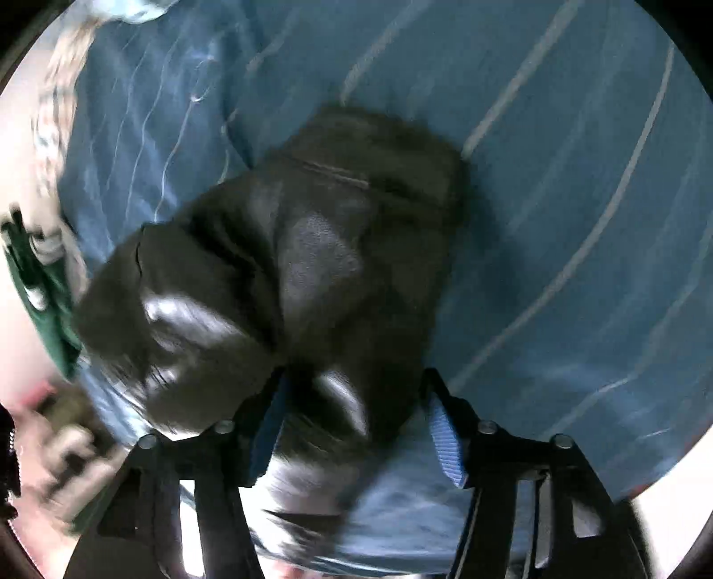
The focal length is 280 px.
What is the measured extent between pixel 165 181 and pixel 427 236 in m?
0.217

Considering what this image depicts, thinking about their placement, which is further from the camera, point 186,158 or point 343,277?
point 186,158

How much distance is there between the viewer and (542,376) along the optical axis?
13.3cm

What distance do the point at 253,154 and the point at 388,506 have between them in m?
0.313

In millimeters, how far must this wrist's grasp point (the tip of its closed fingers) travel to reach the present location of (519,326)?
90

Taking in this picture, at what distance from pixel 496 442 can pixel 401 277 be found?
0.072m

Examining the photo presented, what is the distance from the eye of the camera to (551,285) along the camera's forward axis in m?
0.116

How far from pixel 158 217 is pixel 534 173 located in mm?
279

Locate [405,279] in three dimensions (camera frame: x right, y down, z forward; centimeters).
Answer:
(2.0, -1.0, 11.0)

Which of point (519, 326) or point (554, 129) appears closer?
point (554, 129)

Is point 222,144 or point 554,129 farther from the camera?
point 222,144

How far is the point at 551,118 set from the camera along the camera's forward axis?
8.5 cm

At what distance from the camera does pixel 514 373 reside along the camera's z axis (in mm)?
139

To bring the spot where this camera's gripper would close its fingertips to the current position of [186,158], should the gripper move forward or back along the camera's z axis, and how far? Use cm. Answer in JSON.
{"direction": "forward", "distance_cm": 3.3}

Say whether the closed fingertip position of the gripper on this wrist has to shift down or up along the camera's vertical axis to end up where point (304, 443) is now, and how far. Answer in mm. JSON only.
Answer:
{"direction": "down", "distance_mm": 34}

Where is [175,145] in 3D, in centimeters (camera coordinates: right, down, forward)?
(-14.8, -13.0, 16.2)

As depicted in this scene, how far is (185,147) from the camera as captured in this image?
0.159m

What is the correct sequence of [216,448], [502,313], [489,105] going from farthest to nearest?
[502,313], [489,105], [216,448]

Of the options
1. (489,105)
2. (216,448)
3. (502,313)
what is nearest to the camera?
(216,448)

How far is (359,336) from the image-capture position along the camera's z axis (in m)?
0.108

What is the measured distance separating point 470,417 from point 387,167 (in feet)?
0.334

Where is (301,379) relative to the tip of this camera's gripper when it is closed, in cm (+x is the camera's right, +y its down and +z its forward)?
(-2.5, -0.3, -1.2)

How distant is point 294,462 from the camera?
127 millimetres

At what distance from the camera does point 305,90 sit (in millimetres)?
120

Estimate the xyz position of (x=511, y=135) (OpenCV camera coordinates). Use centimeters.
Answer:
(7.4, -8.1, 9.8)

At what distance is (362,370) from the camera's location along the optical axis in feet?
0.352

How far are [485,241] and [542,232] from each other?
0.031 m
